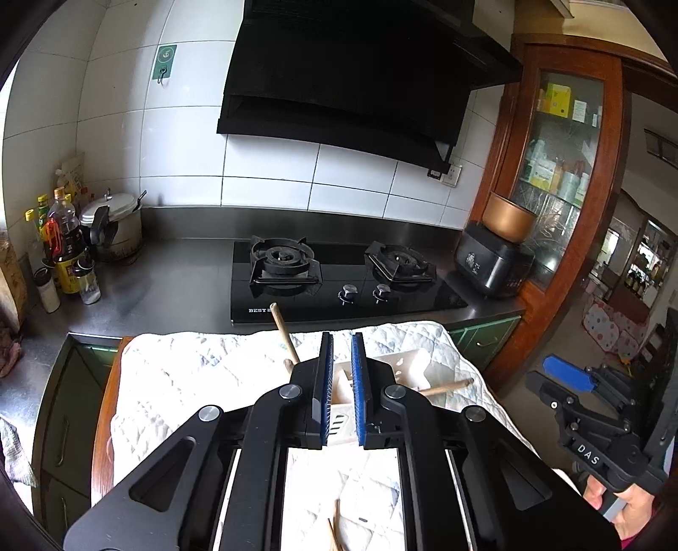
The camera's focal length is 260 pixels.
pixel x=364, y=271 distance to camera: 0.891 metres
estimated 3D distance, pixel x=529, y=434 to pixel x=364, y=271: 1.386 metres
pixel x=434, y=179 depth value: 1.076 metres
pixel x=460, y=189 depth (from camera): 1.148 metres
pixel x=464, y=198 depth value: 1.182 metres
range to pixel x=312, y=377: 0.090 metres
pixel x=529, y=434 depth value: 1.007 metres
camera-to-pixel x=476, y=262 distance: 0.923 metres
